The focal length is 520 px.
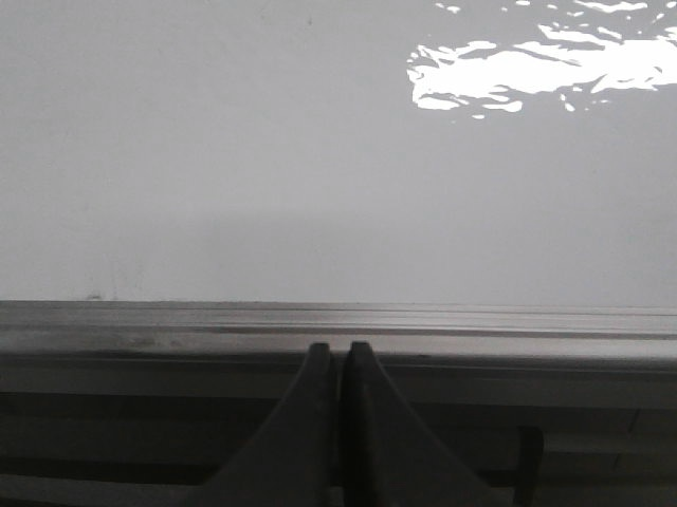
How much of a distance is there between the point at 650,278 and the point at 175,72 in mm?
197

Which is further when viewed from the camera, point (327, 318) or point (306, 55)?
point (306, 55)

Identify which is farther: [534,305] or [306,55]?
[306,55]

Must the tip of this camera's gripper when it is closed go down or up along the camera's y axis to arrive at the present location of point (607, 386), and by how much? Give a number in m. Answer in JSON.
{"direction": "down", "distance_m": 0.021}

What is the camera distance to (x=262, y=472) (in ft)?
0.220

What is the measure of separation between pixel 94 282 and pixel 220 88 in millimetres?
92

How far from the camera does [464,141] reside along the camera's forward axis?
198 mm

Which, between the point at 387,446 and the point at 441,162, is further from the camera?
the point at 441,162

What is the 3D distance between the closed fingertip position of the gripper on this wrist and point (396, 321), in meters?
0.074

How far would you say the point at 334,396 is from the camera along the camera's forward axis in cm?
9.3

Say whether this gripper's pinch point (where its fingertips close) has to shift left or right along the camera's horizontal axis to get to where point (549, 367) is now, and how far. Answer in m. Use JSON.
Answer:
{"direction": "right", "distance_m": 0.073}

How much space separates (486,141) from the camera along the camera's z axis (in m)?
0.196

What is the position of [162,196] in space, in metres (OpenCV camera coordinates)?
(-0.071, -0.014, 0.209)

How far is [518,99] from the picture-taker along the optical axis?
19.7cm

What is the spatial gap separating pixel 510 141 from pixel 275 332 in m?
0.112

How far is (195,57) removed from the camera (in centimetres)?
21.6

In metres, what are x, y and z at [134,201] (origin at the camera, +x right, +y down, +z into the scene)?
(-0.082, -0.012, 0.210)

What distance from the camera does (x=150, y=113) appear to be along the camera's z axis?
215 mm

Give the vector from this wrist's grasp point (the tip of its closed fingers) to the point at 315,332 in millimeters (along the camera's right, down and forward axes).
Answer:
(-8, 3, 71)

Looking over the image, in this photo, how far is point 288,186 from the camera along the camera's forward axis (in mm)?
204

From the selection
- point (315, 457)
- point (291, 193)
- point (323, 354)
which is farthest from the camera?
point (291, 193)

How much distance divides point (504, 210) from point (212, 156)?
11.5cm

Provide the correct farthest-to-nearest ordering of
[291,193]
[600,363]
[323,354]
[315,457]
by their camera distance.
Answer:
1. [291,193]
2. [600,363]
3. [323,354]
4. [315,457]

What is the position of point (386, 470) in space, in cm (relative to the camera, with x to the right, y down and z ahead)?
(0.6, 3.1, 6.9)

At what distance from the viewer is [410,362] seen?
0.183 m

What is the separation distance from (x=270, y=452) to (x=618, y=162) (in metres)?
0.170

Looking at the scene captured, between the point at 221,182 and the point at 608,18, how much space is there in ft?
0.527
